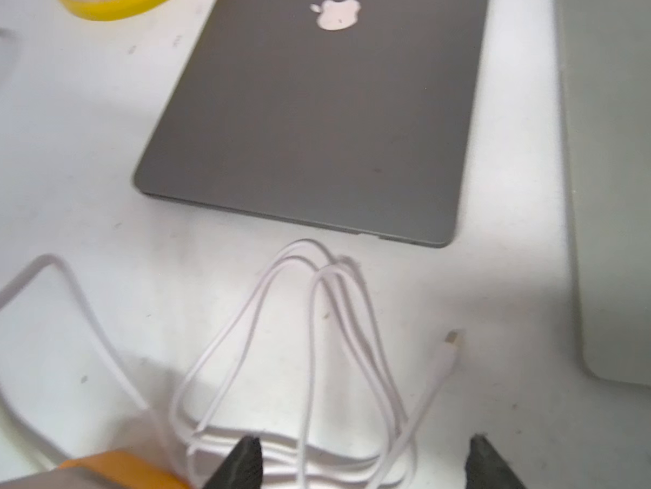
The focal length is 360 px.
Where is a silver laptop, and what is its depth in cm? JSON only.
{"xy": [312, 126], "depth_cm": 23.7}
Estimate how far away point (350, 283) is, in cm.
21.1
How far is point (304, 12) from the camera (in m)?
0.27
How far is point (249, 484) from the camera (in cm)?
8.8
